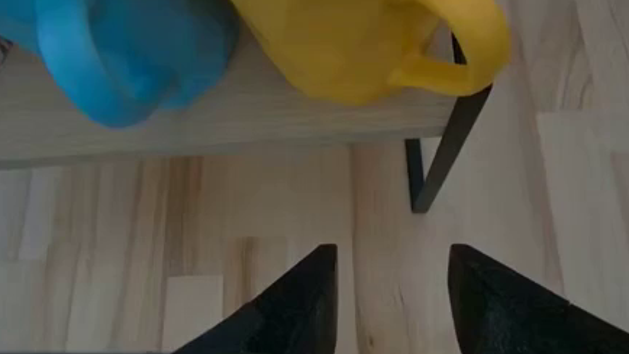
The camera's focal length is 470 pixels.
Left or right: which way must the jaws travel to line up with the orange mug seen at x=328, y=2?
Left
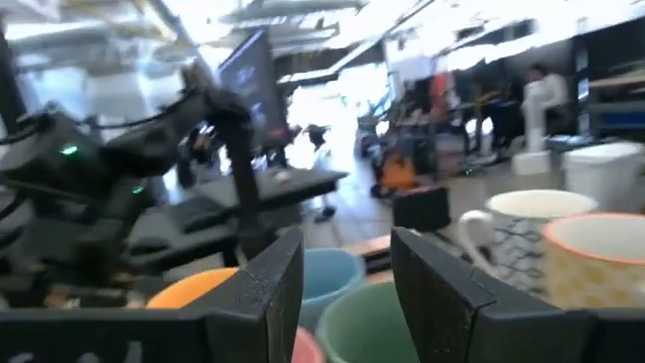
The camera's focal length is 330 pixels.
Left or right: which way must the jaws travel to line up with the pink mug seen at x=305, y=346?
Left
